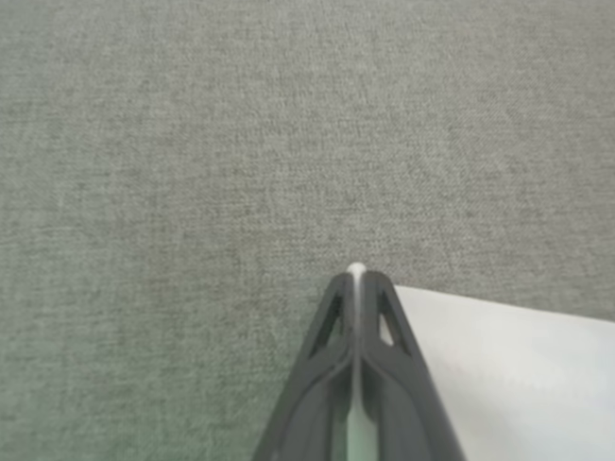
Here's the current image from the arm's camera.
How far does the camera sit from pixel (292,26)? Around 5.6 in.
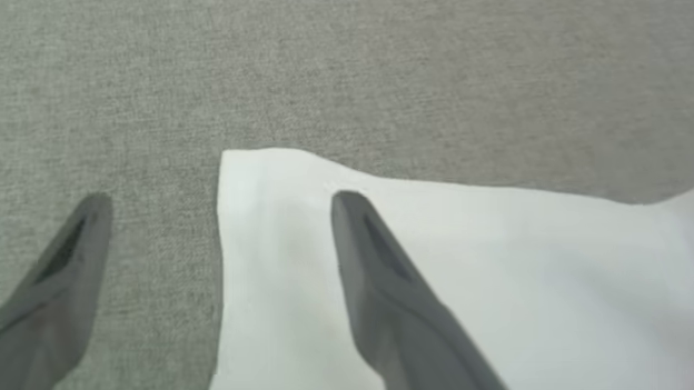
How far does the camera sit from the white sleeve near (506,291)? Around 6.1 in.
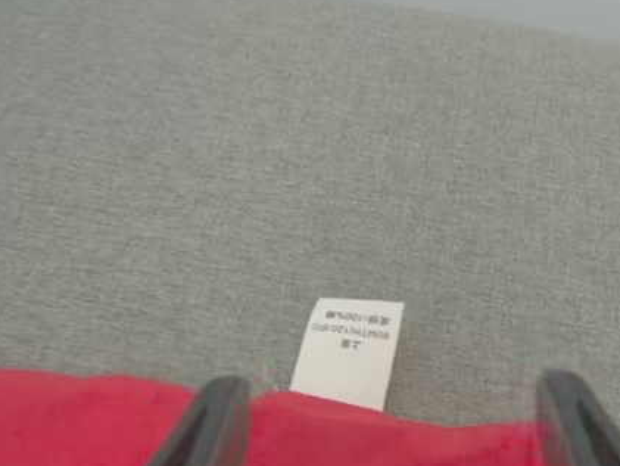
How far does the camera sit from the white care tag near (349,353)? Around 7.9 in.
